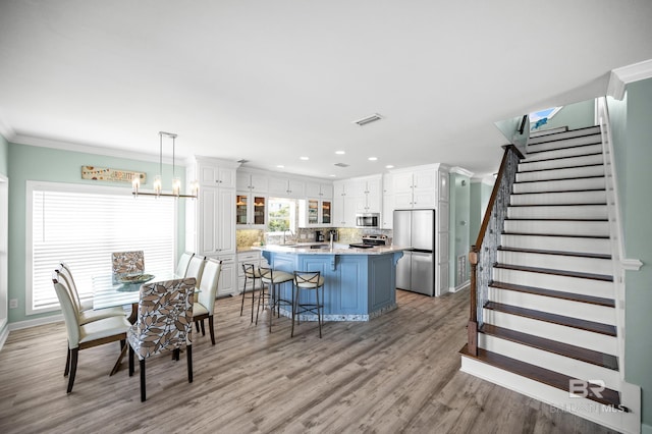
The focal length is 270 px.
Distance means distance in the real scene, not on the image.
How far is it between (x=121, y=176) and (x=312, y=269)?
3.56 meters

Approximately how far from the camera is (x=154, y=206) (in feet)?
16.3

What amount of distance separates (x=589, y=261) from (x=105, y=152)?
6.79m

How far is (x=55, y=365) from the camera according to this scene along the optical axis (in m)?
2.91

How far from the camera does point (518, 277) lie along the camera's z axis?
3219mm

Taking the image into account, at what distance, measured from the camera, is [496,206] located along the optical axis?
11.6 ft

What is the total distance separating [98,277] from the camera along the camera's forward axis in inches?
145

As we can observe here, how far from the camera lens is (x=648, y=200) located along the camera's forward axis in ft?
6.47

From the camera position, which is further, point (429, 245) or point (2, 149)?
point (429, 245)

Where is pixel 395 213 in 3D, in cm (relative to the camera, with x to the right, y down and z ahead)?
(161, -8, 625)

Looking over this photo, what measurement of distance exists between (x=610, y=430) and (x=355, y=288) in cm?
280

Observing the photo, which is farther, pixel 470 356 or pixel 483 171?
pixel 483 171

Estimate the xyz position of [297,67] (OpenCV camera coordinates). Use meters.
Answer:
(-0.21, -1.12, 2.04)

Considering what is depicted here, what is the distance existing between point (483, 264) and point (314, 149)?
9.47ft

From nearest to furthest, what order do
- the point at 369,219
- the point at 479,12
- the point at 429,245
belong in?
the point at 479,12 → the point at 429,245 → the point at 369,219

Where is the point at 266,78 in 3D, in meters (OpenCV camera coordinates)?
(-0.49, -1.12, 2.21)

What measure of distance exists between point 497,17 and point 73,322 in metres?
3.98

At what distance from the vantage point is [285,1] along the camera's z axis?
1.41m

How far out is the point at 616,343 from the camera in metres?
2.33

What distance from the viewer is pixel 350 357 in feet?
10.2

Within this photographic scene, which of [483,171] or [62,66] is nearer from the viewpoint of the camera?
[62,66]

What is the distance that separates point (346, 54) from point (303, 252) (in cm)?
284

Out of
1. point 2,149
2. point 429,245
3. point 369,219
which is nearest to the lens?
point 2,149
